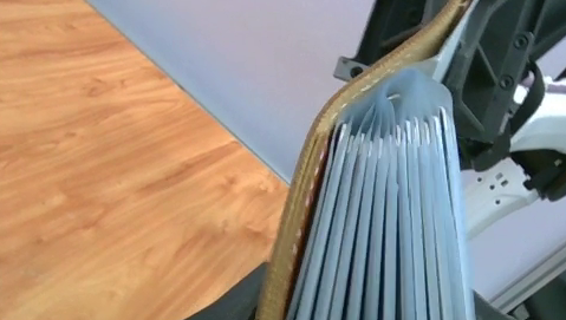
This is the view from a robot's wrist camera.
the surface at <187, 109> range from camera (inches)	35.1
the surface at <63, 59> camera distance (inches)	31.5
closer one (the surface at <285, 6>, the surface at <196, 292>)	surface at <196, 292>
the surface at <332, 304> range from camera (inches)	3.3
